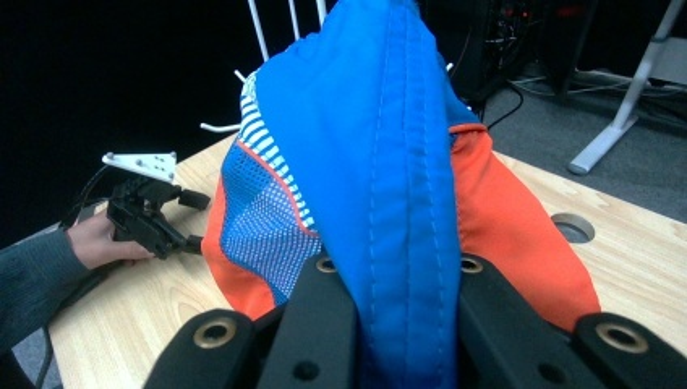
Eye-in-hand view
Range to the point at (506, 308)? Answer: Around 6.3 cm
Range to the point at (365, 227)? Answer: Around 7.3 cm
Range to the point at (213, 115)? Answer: Around 147.5 cm
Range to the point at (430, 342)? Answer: Around 6.6 cm
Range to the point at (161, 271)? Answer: Around 44.9 cm
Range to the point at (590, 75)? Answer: Around 191.8 cm
